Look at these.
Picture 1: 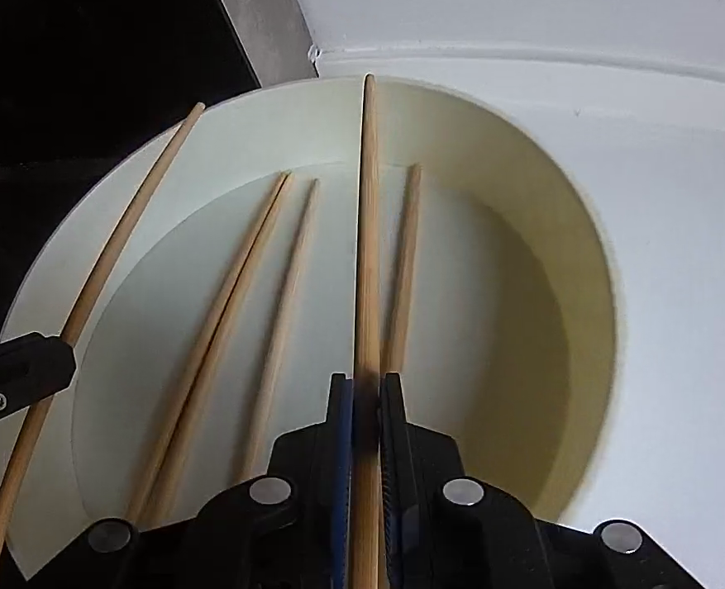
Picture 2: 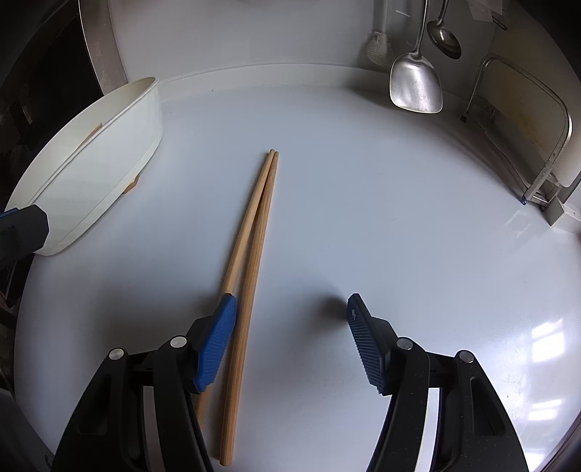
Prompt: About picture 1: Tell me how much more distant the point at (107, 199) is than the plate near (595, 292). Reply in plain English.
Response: The extra depth of the point at (107, 199) over the plate near (595, 292) is 3.9 inches.

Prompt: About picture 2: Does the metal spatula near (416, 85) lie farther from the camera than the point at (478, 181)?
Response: yes

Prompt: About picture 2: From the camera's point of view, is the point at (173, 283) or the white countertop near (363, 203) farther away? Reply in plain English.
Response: Of the two, the white countertop near (363, 203) and the point at (173, 283), the farther is the white countertop near (363, 203).

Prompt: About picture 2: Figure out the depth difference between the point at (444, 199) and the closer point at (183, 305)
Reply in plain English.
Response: The depth gap between the point at (183, 305) and the farther point at (444, 199) is 1.7 inches.

